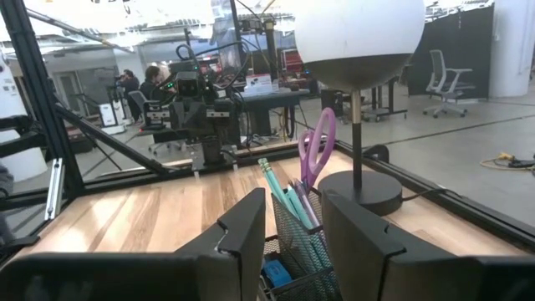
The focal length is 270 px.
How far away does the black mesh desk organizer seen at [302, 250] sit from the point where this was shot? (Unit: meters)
about 0.295 meters
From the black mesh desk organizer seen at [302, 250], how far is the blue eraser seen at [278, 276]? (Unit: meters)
about 0.050 meters
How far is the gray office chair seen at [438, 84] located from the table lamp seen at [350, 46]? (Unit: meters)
about 5.125 meters
